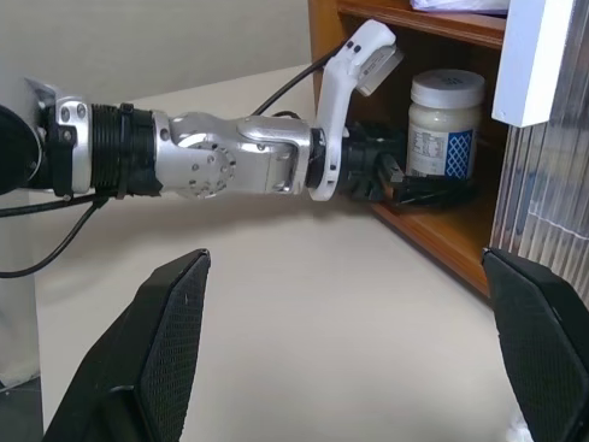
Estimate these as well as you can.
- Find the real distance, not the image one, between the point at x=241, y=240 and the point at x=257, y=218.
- 32 millimetres
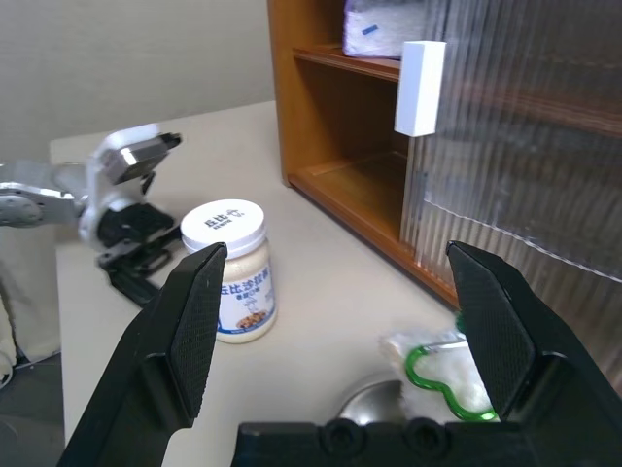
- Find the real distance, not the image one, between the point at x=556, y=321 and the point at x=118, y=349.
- 82 millimetres
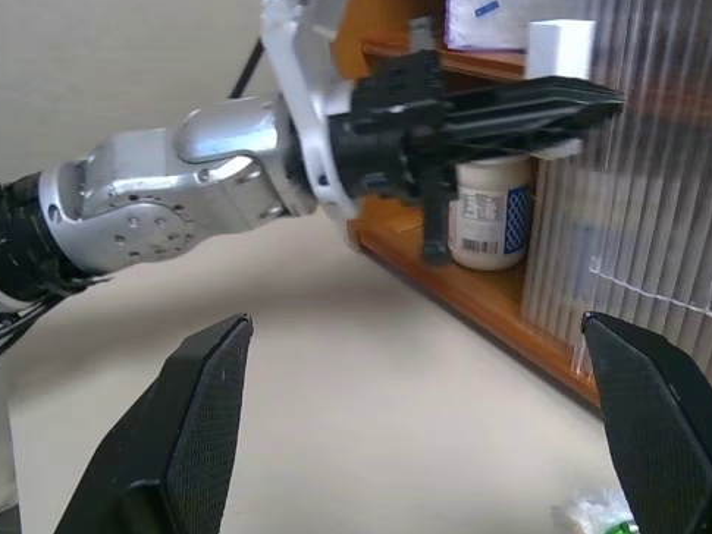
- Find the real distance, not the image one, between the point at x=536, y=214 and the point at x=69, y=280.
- 238 millimetres
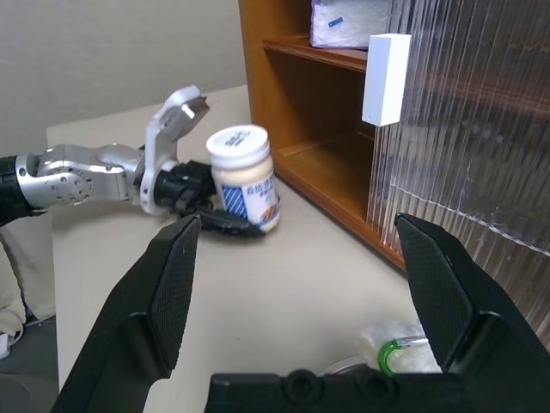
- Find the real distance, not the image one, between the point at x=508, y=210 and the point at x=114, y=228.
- 364 millimetres
